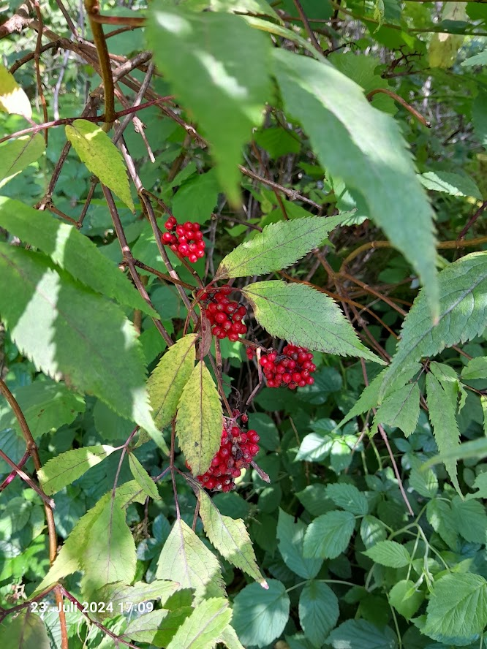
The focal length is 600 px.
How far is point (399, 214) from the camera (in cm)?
17.7
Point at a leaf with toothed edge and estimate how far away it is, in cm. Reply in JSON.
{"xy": [305, 318], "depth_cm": 29.5}
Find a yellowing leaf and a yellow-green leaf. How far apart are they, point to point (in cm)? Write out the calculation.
Yellowing leaf: at (199, 419), depth ≈ 30.5 cm
Yellow-green leaf: at (100, 157), depth ≈ 29.3 cm
Difference across the image ≈ 13.8 cm
Depth difference = 30.5 − 29.3 = 1.2 cm
Straight-line distance = √(difference across the image² + depth difference²) = √(13.8² + 1.2²) = 13.9 cm
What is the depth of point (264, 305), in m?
0.31
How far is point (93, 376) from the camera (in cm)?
23.2
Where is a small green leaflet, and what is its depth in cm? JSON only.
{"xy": [363, 156], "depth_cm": 18.4}
